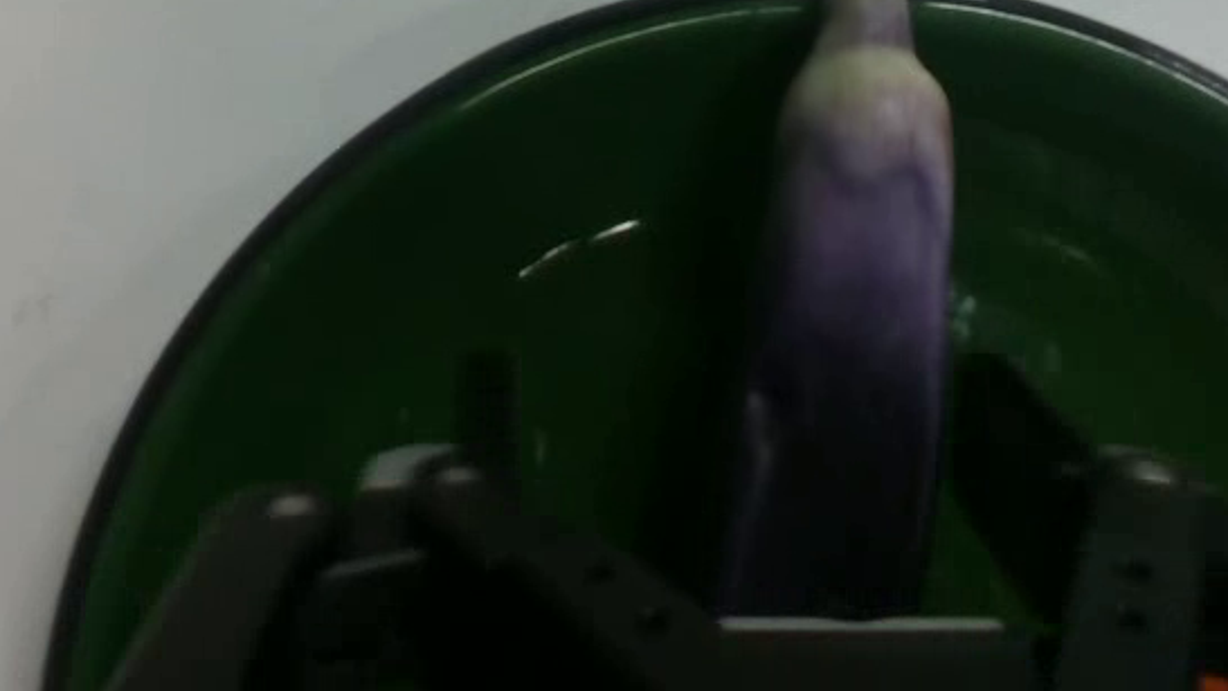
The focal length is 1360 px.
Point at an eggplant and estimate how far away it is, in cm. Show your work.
Position in the image: (855, 291)
Edge pixels: (758, 268), (949, 295)
Size in pixels = sqrt((949 - 758)^2 + (295 - 268)^2) = 193 px
Real size ≈ 2.6 cm
Depth = focal length * real size / size in pixels = 1360 * 2.6 / 193 = 18.3 cm
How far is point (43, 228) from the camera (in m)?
0.227
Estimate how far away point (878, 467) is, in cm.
18.0
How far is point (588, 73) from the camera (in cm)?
21.4
